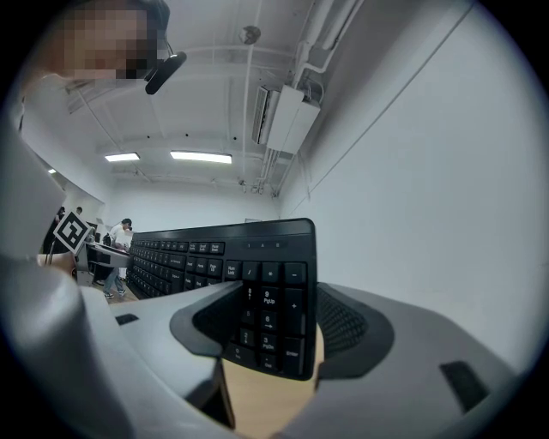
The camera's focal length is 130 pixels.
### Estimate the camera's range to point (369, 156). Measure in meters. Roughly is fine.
approx. 0.80 meters

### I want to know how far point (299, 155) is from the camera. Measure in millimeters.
approx. 2052 millimeters

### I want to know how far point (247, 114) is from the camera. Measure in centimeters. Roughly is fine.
approx. 174 centimeters

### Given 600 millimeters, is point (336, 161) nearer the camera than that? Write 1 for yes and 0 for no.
0

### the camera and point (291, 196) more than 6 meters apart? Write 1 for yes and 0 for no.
0

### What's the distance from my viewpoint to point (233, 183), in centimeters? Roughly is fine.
approx. 313 centimeters

